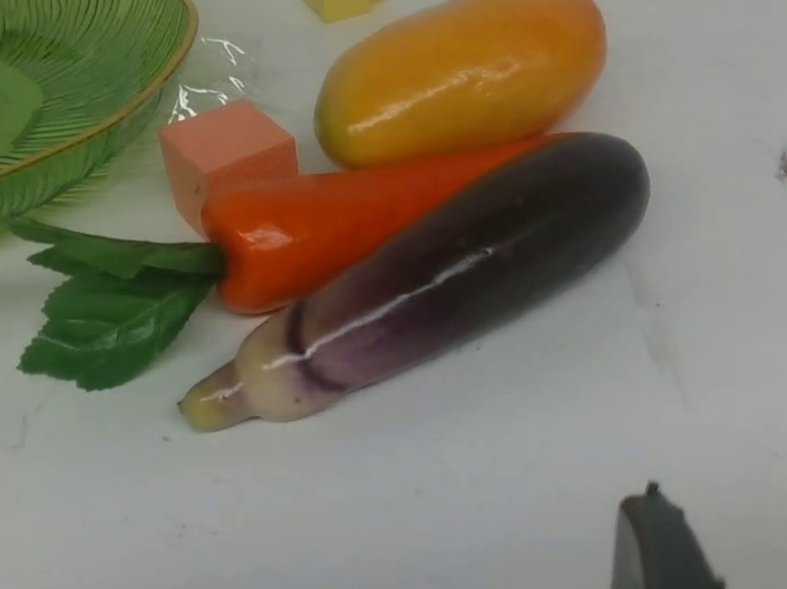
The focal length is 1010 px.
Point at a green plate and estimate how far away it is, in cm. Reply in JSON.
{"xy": [9, 21], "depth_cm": 48.4}
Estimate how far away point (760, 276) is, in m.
0.33
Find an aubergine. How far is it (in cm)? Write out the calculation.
Position in the image: (524, 231)
Endpoints: (195, 429), (642, 159)
Apparent span = √((642 − 195)² + (429 − 159)²) = 522 px
True span ≈ 16.4 cm
Distance from the camera = focal length × true span / apparent span = 1010 × 16.4 / 522 = 31.7 cm
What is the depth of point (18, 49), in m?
0.48
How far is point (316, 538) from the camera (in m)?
0.26
